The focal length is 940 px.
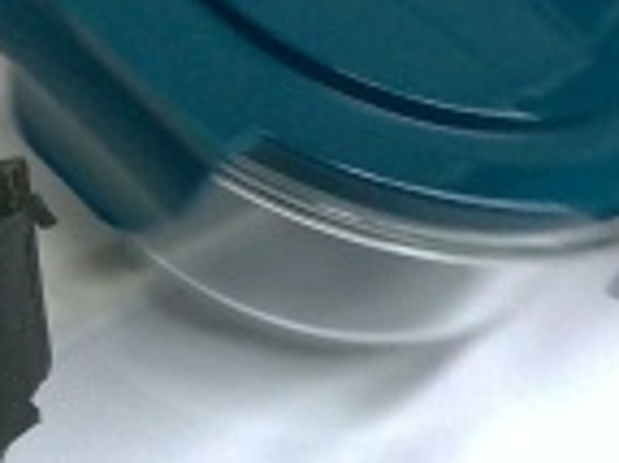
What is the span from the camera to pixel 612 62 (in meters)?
0.20

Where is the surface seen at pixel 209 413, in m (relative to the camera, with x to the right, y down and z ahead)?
(-0.020, 0.038, 0.203)

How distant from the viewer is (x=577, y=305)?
0.829 feet

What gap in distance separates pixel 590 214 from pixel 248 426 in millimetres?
86

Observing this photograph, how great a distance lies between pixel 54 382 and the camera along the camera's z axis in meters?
0.20

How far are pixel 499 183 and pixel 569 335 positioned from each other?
0.326ft

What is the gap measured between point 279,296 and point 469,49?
0.07 meters

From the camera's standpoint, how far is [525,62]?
187mm

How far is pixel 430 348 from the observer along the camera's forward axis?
23.0 cm

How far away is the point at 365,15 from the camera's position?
0.18 metres

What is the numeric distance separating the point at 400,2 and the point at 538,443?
109 mm

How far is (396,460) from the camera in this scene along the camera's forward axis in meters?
0.21

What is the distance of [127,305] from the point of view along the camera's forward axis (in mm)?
213

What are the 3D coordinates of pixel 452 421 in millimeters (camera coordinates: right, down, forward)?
(34, 44, 219)

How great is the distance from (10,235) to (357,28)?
105 mm

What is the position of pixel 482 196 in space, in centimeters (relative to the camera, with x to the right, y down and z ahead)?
(2.9, -0.6, 15.7)

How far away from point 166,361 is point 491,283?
0.09 metres

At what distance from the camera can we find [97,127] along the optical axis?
0.522ft
